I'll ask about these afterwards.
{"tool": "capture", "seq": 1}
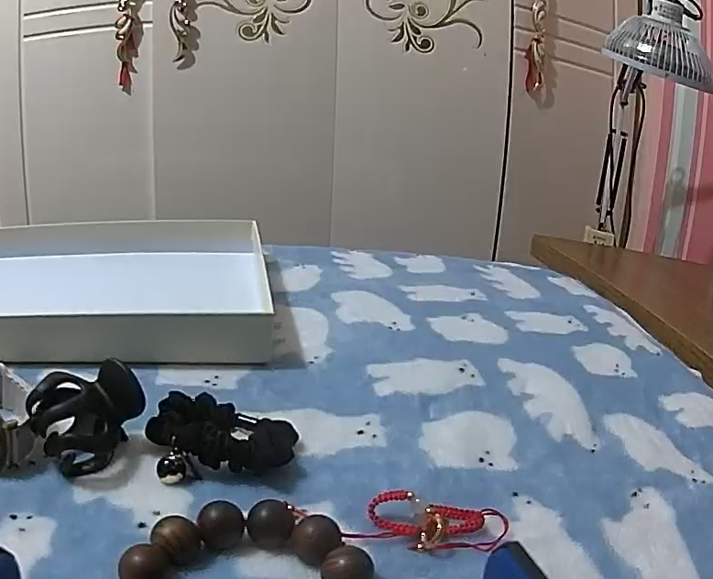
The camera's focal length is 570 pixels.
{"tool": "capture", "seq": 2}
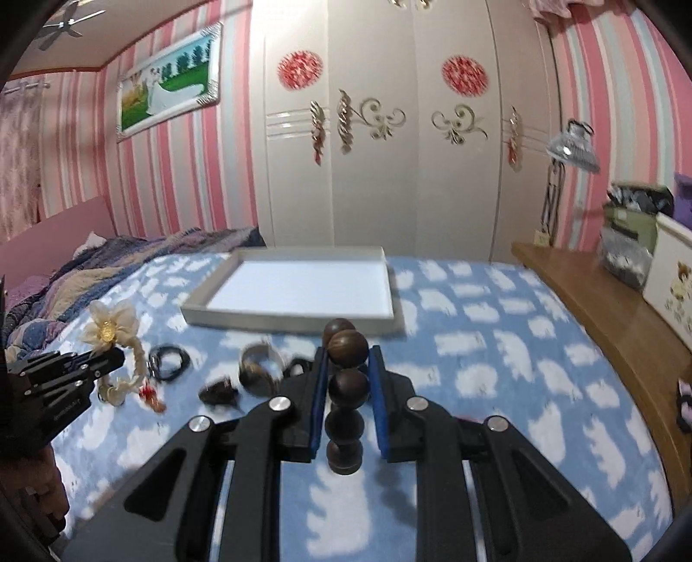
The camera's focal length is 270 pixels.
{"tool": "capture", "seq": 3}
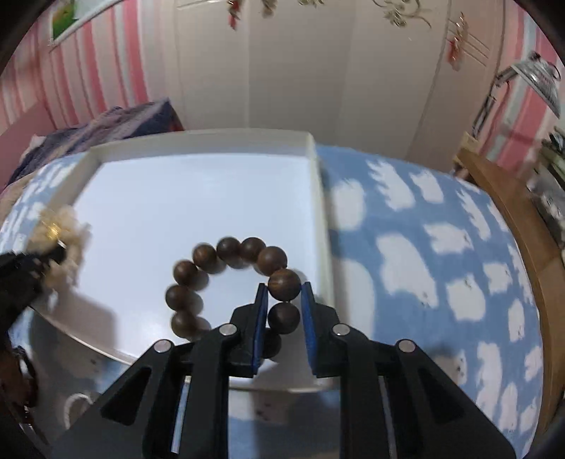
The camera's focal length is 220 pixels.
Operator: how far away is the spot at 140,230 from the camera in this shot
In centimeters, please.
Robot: 17.7 centimetres.
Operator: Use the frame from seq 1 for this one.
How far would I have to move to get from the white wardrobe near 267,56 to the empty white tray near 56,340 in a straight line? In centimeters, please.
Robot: 101.3 centimetres.
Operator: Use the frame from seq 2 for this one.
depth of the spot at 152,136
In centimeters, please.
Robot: 162.4 centimetres.
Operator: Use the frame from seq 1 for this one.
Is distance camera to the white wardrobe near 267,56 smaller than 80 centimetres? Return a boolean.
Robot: False
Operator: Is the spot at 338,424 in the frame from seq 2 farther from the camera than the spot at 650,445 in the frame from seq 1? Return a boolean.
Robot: False
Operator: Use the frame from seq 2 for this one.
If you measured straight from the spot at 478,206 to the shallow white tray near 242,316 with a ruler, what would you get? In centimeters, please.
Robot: 117.2 centimetres.
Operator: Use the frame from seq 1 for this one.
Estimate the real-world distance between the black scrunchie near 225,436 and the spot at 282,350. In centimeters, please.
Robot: 13.6 centimetres.
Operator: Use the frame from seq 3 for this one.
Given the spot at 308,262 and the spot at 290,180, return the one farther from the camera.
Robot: The spot at 290,180.
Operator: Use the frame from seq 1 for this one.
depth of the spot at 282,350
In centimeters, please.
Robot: 37.1 centimetres.
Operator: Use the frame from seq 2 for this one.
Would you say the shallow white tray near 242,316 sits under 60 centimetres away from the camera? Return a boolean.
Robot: True
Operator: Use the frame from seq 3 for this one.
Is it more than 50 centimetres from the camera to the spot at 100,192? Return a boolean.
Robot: False
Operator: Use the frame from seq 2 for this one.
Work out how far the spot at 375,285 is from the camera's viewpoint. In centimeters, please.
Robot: 48.0 centimetres.
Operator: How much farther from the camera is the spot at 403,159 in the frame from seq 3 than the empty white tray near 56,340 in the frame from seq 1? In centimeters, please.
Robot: 65.1 centimetres.
